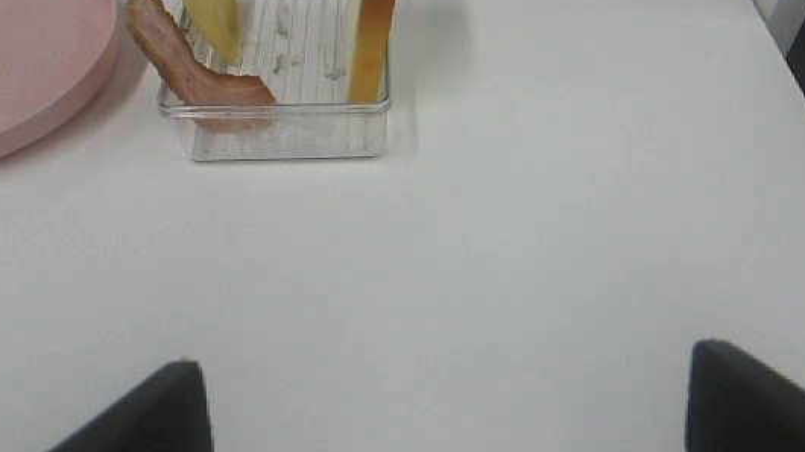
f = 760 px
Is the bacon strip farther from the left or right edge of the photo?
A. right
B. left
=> A
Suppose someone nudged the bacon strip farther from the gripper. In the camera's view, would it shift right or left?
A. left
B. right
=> A
